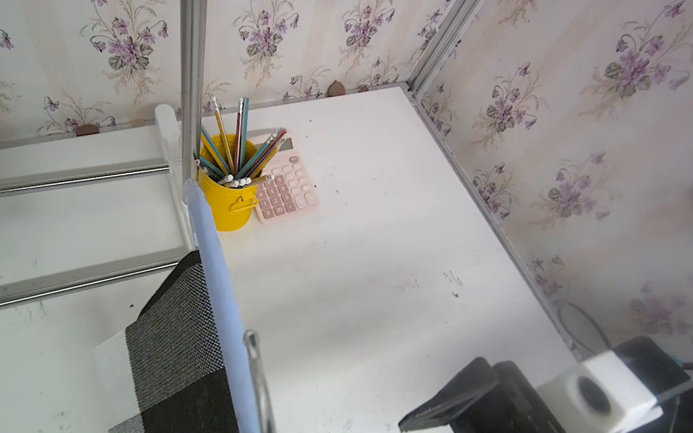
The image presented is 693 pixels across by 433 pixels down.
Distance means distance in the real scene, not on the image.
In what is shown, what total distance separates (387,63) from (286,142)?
1.218 ft

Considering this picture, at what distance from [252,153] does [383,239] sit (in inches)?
11.43

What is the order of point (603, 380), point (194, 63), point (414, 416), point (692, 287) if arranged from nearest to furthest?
point (603, 380) → point (414, 416) → point (194, 63) → point (692, 287)

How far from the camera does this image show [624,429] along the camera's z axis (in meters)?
0.224

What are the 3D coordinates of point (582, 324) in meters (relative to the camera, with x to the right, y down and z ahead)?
(0.475, 0.214, 0.835)

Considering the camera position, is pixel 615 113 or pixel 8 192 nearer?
pixel 8 192

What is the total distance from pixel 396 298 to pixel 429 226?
17.8 cm

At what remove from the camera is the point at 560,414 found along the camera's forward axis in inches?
10.43

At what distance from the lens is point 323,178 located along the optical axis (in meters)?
0.733

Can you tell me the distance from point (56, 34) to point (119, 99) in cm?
13.0

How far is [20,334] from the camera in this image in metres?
0.410

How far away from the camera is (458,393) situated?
0.907 ft

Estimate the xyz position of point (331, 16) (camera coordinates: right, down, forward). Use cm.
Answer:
(-3.5, -34.5, 74.0)

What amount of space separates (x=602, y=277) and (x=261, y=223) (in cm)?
65.8

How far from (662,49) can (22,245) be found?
988 mm

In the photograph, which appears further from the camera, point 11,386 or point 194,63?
point 11,386

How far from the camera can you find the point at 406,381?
589mm

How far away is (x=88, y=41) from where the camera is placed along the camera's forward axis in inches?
20.51

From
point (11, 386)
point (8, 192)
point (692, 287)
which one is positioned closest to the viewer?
point (11, 386)

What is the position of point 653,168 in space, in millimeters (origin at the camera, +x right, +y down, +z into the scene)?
(494, -67, 711)

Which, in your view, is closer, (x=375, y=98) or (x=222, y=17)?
(x=222, y=17)

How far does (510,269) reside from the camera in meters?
0.807

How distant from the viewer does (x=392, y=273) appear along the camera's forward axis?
68.5 cm
